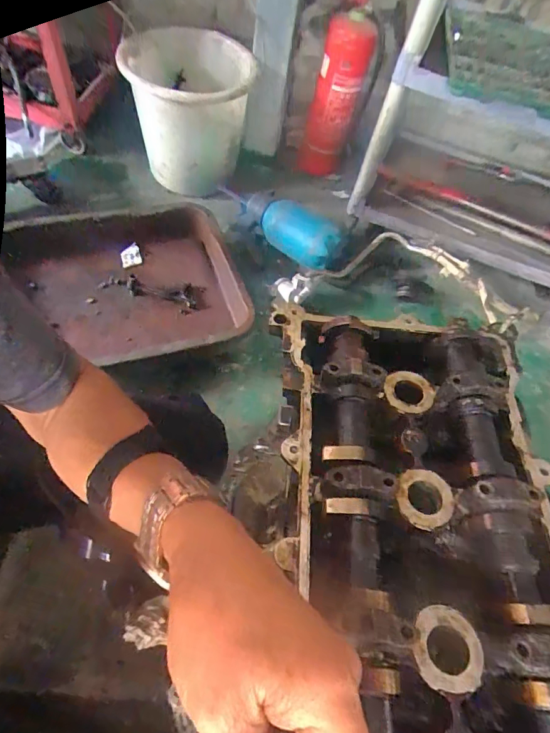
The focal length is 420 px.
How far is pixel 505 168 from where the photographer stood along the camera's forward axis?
129.7cm

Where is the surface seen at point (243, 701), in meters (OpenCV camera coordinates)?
(-0.012, 0.127, 0.161)

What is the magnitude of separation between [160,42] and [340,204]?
59.3 cm

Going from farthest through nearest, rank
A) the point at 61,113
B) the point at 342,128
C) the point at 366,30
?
the point at 342,128, the point at 61,113, the point at 366,30

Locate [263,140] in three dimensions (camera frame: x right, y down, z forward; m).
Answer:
(-0.034, -0.650, 1.212)

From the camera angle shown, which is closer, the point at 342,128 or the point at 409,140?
the point at 409,140

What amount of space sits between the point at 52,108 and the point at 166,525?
125.7 centimetres

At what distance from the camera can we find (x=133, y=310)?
108.4cm

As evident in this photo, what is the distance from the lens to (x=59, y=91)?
1.041 metres

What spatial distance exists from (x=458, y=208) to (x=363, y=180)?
0.856ft

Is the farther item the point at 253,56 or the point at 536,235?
the point at 536,235

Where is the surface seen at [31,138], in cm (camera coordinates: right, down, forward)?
(-61.3, -57.5, 106.5)

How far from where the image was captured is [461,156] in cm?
129.2

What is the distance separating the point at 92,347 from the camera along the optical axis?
1107 millimetres

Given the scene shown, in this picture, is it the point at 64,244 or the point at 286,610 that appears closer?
the point at 286,610

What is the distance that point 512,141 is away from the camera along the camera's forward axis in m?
1.350

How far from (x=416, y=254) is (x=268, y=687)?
1.115m

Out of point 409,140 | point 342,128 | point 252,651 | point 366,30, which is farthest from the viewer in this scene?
point 342,128

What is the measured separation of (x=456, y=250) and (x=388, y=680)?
1115 millimetres

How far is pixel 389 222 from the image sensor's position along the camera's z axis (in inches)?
44.48

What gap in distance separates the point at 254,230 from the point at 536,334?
0.799 metres

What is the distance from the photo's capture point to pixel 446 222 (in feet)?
3.674

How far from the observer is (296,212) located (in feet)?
3.615
